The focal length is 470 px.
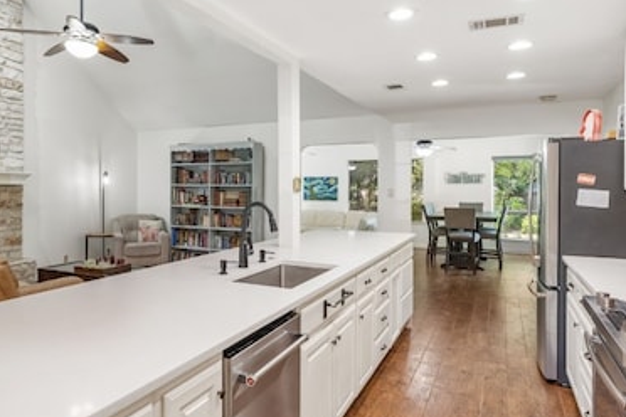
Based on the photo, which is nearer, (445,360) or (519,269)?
(445,360)

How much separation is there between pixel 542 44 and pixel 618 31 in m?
0.45

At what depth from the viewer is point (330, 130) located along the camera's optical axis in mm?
7874

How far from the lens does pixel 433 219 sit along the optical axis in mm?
8663

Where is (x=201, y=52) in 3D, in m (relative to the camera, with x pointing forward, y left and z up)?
(6.50, 1.61, 2.19)

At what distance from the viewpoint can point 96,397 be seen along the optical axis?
0.98 meters

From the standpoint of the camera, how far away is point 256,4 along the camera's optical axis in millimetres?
2554

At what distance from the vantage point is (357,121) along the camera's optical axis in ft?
25.4

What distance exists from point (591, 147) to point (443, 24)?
4.03 ft

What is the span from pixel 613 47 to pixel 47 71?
6921 mm

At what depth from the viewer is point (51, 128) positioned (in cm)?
682

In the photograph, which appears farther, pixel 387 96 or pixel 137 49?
pixel 137 49

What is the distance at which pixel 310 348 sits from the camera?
6.88 ft

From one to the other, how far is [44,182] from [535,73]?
6.51 meters

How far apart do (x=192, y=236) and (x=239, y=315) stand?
697 cm

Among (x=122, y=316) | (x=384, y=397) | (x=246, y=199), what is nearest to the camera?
(x=122, y=316)

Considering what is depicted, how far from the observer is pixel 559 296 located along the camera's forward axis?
10.9 ft

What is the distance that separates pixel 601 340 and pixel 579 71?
3500 mm

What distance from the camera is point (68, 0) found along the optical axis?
6.04 m

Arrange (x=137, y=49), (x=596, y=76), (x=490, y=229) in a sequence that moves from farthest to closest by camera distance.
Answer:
(x=490, y=229), (x=137, y=49), (x=596, y=76)

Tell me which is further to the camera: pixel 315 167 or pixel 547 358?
pixel 315 167

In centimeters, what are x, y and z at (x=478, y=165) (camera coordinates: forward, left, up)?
(1058, -342, 91)

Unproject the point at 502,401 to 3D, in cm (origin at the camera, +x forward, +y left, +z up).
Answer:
(315, -116, -121)
